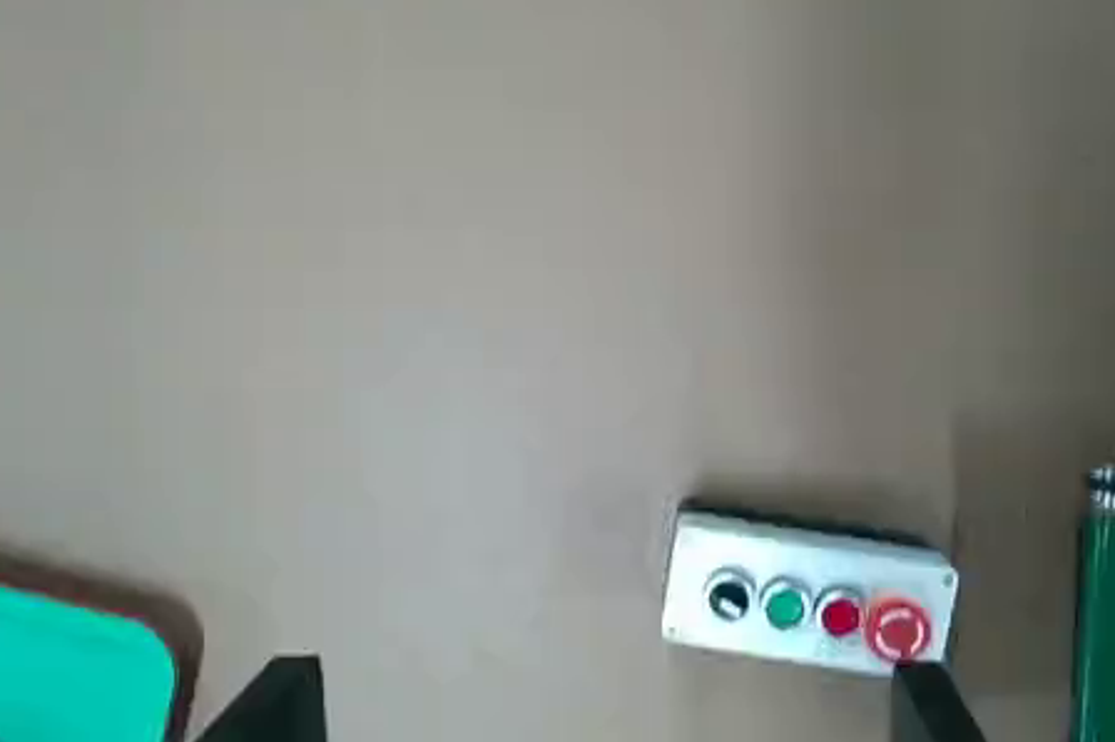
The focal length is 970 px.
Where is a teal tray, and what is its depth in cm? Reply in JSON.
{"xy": [68, 683], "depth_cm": 64.5}
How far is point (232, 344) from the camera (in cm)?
63.1
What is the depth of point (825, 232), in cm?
62.0
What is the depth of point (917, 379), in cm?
63.0
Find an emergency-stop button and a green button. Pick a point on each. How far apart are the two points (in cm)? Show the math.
Emergency-stop button: pixel (897, 623), depth: about 55.9 cm
Green button: pixel (787, 608), depth: about 56.8 cm
Offset in the image plane: about 6.3 cm
Depth offset = 56.8 - 55.9 = 0.9 cm
Total distance = sqrt(offset in the image plane^2 + depth offset^2) = sqrt(6.3^2 + 0.9^2) = 6.4 cm
